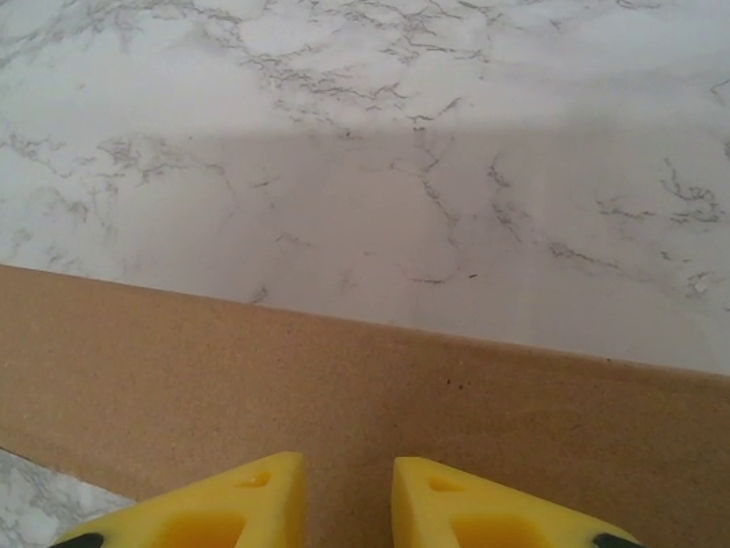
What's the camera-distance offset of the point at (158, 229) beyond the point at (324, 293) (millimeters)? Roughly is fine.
Roughly 63 mm

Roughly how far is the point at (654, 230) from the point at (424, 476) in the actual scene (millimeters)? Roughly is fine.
Roughly 206 mm

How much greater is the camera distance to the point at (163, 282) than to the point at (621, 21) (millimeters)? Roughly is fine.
Roughly 88 mm

